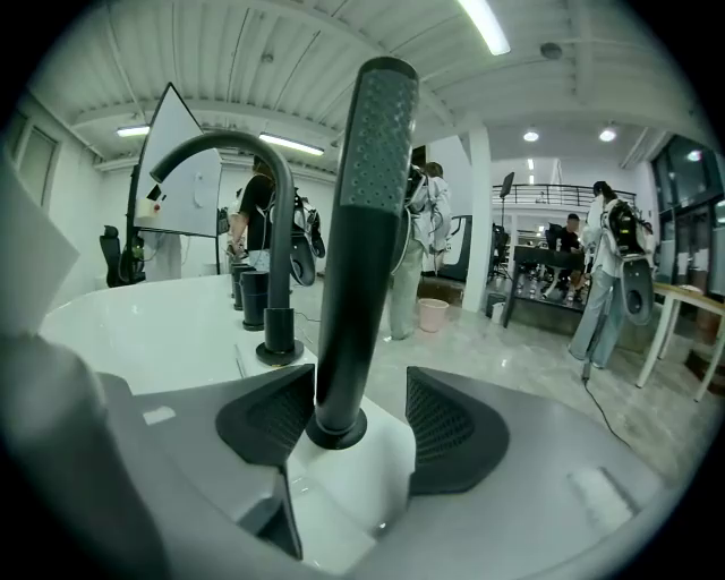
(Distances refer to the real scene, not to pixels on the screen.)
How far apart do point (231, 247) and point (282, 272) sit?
1291 millimetres

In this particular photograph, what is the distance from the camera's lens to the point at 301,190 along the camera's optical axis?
3.585 metres

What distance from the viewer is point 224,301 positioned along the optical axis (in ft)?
1.183

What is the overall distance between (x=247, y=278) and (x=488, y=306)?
2.337m

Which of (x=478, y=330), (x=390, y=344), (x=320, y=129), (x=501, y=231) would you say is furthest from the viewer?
(x=501, y=231)

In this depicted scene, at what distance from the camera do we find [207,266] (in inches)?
88.83

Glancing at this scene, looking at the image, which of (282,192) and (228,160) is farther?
(228,160)

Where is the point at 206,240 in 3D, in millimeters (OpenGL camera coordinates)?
(-2826, 796, -2434)

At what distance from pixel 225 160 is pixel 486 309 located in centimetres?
492.7

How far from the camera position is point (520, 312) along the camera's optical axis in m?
1.635

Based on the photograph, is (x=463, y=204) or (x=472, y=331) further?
(x=463, y=204)

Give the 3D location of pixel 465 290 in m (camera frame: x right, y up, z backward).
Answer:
(1.357, -0.082, -2.047)

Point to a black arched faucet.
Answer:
(228, 141)

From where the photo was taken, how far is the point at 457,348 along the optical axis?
120.1 cm

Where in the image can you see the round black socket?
(337, 431)

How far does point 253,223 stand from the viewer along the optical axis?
109.1 centimetres

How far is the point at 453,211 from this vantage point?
260.2 cm

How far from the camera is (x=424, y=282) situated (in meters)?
2.551

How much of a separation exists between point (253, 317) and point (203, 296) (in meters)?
0.340
